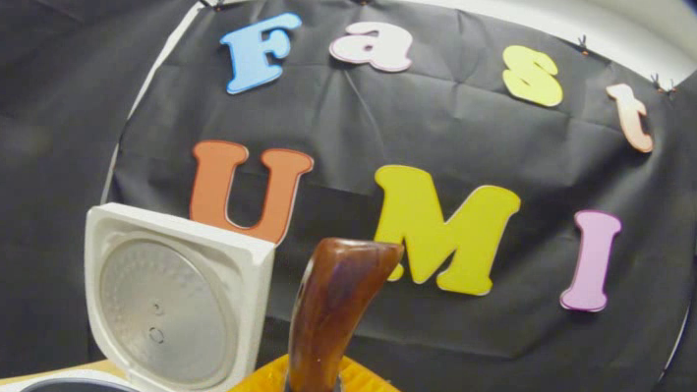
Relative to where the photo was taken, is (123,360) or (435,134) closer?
(123,360)

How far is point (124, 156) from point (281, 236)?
1.906ft

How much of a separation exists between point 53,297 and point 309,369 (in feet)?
2.973

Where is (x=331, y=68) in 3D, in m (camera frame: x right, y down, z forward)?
(-0.036, -0.424, 0.852)

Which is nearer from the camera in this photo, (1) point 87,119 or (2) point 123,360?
(2) point 123,360

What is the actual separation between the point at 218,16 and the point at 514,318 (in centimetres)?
145.1

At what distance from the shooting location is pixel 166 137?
811mm

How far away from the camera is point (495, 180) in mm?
764

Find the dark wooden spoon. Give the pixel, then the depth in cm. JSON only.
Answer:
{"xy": [329, 307], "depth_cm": 9.0}

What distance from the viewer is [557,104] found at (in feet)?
2.596

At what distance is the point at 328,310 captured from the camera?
3.52 inches

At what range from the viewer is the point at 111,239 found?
0.284m

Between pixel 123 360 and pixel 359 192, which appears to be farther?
pixel 359 192

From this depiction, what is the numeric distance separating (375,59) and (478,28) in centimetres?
44.7

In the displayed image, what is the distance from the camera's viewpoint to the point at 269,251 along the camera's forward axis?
0.906 feet

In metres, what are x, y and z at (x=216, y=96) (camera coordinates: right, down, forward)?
(-0.377, -0.348, 0.843)

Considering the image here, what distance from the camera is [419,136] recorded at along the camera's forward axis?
2.606 ft

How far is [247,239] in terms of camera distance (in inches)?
11.16
